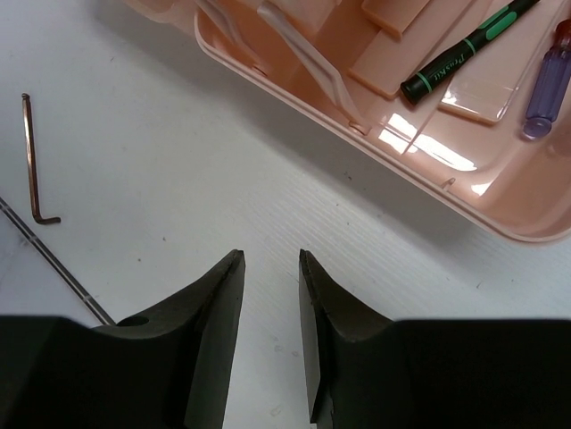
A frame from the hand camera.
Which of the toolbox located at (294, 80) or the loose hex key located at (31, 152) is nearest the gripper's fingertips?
The toolbox.

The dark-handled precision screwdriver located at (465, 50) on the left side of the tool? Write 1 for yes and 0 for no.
0

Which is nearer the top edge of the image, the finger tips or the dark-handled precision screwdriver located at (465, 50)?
The dark-handled precision screwdriver located at (465, 50).

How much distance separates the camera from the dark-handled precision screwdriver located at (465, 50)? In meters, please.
0.232 m.

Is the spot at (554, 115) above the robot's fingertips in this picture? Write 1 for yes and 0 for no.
1.

